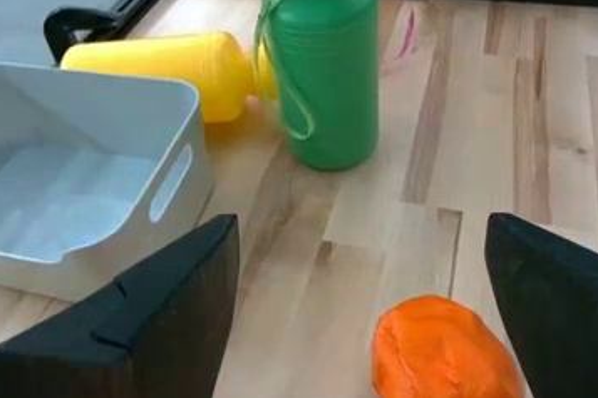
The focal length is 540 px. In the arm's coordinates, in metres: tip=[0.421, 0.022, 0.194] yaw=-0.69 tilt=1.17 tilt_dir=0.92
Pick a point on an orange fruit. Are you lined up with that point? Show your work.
Orange fruit: pixel (448, 367)
Where the gripper would land if it went straight down: below the picture
Error right in the picture ~ 0.033 m
Error up in the picture ~ 0.037 m
Picture right, in the arm's axes = (cos(yaw), sin(yaw)) = (cos(-0.69), sin(-0.69)) = (0.771, -0.637)
Picture up, in the arm's axes = (-sin(yaw), cos(yaw)) = (0.637, 0.771)
Move = error right * picture right + error up * picture up = 0.033 * (0.771, -0.637) + 0.037 * (0.637, 0.771) = (0.049, 0.008) m
Target = tip + move = (0.421, 0.022) + (0.049, 0.008) = (0.470, 0.030) m
Length of the move = sqrt(0.049**2 + 0.008**2) = 0.050 m
Lined up (within 0.02 m)? 0.050 >= 0.02, so no
